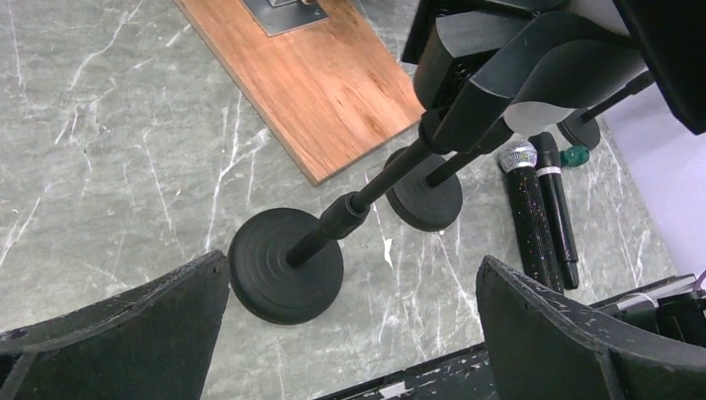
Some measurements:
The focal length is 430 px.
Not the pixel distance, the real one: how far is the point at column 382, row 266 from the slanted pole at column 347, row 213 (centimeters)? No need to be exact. Approx. 19 cm.
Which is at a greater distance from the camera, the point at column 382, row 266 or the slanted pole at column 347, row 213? The point at column 382, row 266.
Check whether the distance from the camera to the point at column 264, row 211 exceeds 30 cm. Yes.
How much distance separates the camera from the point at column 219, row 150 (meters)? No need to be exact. Approx. 0.42 m.
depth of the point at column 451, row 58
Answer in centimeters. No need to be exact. Approx. 16 cm.
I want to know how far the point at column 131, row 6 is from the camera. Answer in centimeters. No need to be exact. Approx. 44 cm.
